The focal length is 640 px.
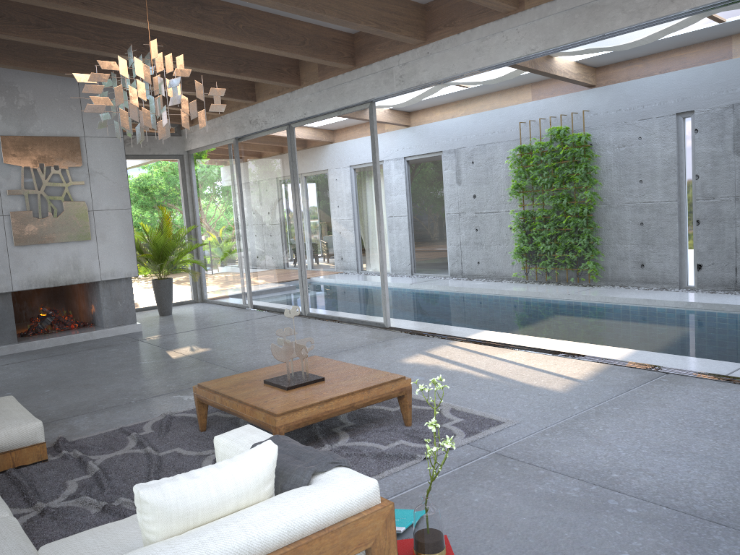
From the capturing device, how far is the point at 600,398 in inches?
181

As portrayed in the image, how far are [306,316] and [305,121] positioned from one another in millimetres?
2719

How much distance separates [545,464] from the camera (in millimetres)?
3539

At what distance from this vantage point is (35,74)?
26.4ft

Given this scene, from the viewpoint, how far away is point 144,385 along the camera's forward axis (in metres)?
5.92

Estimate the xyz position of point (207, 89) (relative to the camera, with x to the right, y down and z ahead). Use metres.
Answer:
(-2.24, -2.59, 8.84)

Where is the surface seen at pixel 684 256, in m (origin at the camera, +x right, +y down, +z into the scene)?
(4.48, -0.30, 9.13)

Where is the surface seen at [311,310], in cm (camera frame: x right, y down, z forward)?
(-83, 47, 917)

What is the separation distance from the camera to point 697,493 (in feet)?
10.1

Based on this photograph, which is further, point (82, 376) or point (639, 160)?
point (639, 160)

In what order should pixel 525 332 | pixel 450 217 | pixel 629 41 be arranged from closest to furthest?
pixel 525 332 → pixel 629 41 → pixel 450 217

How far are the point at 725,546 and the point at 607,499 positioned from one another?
0.56 meters

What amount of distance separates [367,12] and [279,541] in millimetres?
5292

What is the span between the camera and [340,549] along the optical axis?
84.5 inches

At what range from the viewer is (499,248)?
38.2 feet

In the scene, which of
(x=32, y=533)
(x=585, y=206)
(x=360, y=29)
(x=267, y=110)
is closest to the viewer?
(x=32, y=533)

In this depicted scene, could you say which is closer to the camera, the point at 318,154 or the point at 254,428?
the point at 254,428

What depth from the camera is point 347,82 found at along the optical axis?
7709 millimetres

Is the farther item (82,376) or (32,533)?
(82,376)

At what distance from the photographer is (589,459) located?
3.56 metres

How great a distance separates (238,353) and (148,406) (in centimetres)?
189

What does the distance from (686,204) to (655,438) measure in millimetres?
6278

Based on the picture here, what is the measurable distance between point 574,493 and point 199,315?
789 centimetres
